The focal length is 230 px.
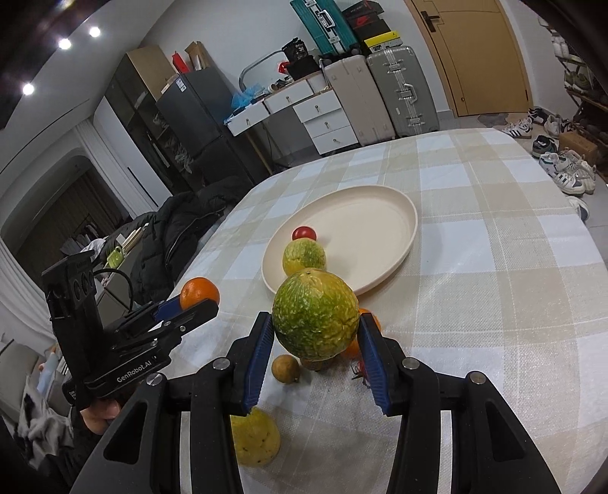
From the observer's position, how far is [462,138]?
39.0 cm

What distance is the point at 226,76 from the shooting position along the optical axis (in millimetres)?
1821

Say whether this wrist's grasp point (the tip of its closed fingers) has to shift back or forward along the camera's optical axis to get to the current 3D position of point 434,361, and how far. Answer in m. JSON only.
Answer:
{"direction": "forward", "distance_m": 0.029}

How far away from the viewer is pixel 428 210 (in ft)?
0.934

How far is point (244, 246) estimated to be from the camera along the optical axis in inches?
18.11

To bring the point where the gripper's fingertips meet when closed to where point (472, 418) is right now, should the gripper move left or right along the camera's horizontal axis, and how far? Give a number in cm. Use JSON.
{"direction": "right", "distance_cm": 4.6}

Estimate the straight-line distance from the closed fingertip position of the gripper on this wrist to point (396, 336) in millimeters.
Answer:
99

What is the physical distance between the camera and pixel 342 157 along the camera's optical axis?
572 mm

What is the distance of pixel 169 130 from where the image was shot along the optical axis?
6.871 feet

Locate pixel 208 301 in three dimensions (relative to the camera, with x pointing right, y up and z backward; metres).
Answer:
(-0.088, -0.033, -0.179)

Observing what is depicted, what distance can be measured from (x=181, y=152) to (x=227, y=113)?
33.90 inches

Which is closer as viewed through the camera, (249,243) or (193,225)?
(249,243)

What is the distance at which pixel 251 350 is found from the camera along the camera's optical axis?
0.277ft

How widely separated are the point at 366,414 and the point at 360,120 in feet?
6.578

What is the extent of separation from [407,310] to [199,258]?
0.505 meters

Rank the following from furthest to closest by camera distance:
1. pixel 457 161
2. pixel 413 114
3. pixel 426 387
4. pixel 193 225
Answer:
1. pixel 413 114
2. pixel 193 225
3. pixel 457 161
4. pixel 426 387

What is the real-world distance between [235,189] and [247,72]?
1823mm

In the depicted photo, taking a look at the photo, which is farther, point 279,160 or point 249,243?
point 279,160

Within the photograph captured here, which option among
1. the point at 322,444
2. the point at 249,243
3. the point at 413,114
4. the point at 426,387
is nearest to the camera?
the point at 426,387

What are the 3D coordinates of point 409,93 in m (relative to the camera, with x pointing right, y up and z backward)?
(0.720, 1.287, -1.320)

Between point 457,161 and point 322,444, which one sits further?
point 457,161

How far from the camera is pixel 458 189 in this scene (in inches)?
11.24

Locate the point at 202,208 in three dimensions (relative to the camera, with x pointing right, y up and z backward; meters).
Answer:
(-0.496, 0.244, -0.931)

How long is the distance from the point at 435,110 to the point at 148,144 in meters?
3.310

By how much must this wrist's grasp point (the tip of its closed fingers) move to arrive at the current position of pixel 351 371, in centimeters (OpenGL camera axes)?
(3.1, -5.8, -5.7)

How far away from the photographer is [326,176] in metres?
0.521

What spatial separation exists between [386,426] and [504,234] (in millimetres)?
232
